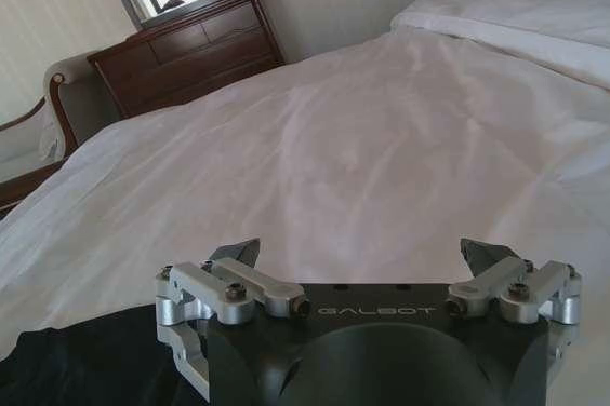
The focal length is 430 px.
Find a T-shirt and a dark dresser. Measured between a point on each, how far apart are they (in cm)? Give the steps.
T-shirt: pixel (87, 363), depth: about 36.1 cm
Dark dresser: pixel (188, 50), depth: about 273.2 cm
Gap in the image plane: about 113.3 cm
Depth gap = 273.2 - 36.1 = 237.1 cm
Total distance = sqrt(gap in the image plane^2 + depth gap^2) = sqrt(113.3^2 + 237.1^2) = 262.8 cm
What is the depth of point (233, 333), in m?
0.120
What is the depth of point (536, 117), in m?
0.474
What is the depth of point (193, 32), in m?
2.698
